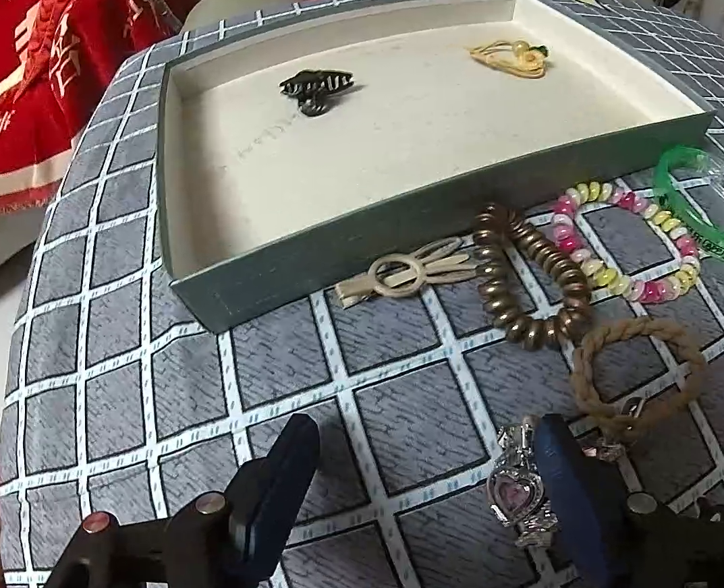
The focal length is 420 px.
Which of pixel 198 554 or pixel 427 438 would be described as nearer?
pixel 198 554

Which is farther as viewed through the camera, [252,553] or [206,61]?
[206,61]

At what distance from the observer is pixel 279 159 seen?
0.658 ft

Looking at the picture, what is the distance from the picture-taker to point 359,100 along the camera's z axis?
0.223m

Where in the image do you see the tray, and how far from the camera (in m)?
[421,229], 0.151 m

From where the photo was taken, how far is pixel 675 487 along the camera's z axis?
0.100m

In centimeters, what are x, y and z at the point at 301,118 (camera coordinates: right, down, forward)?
(-3.6, -9.8, 21.9)

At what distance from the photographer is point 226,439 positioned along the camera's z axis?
0.132 metres

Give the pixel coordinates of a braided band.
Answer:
[636, 371]

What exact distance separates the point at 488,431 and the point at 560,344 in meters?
0.042

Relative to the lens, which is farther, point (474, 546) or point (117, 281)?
point (117, 281)

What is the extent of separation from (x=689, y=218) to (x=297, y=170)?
18.9 centimetres

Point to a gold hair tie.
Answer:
[512, 54]

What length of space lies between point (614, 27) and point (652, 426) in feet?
1.342

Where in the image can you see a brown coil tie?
(523, 284)

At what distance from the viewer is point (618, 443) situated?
0.367 feet

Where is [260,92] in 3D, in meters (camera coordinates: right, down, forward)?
(-0.070, -0.131, 0.245)

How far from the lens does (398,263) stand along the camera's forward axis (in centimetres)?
15.7

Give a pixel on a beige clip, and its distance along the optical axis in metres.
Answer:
[401, 273], 0.154 metres

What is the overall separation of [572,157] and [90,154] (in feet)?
0.975

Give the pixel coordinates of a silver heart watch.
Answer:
(519, 490)

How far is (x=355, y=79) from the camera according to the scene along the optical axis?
239 mm

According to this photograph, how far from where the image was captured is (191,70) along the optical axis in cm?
24.7
